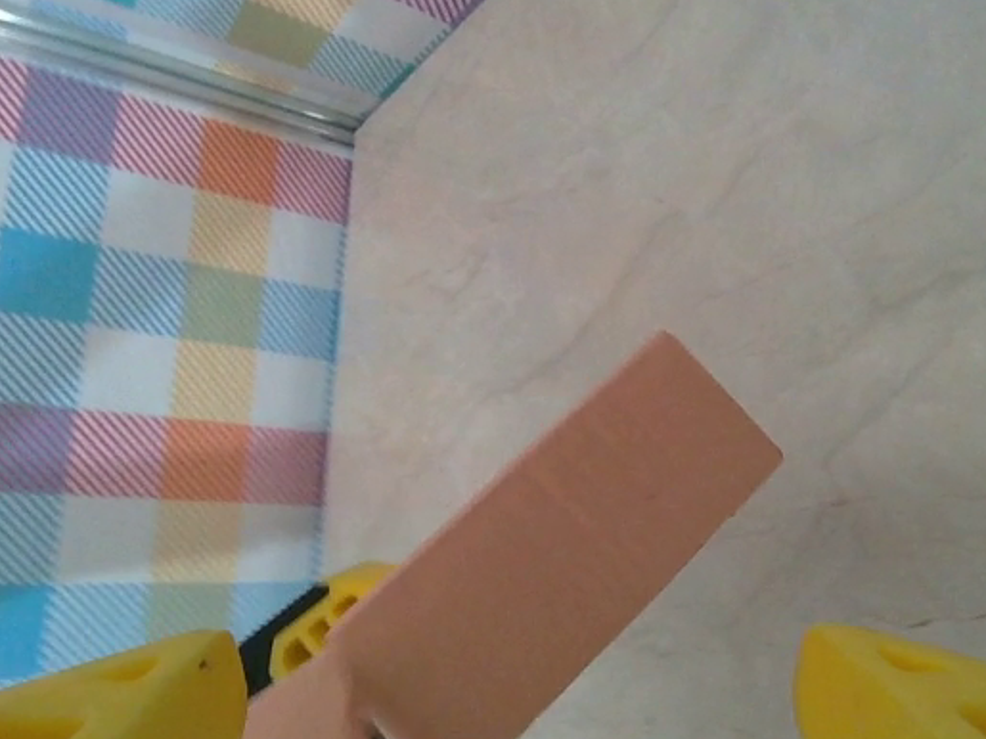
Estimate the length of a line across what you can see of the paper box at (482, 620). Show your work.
Actual size ≈ 4.1 cm
Opposite edges: (418, 552), (556, 698)
Size in pixels = sqrt((556 - 418)^2 + (698 - 552)^2) = 201 px
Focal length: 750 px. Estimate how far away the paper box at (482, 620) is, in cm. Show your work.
Distance from the camera = focal length * actual size / size in pixels = 750 * 4.1 / 201 = 15.3 cm
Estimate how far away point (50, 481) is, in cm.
74.0
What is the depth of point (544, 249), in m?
0.522
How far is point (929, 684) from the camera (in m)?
0.073
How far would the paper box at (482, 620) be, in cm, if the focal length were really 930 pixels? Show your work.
Distance from the camera = focal length * actual size / size in pixels = 930 * 4.1 / 201 = 19.0 cm
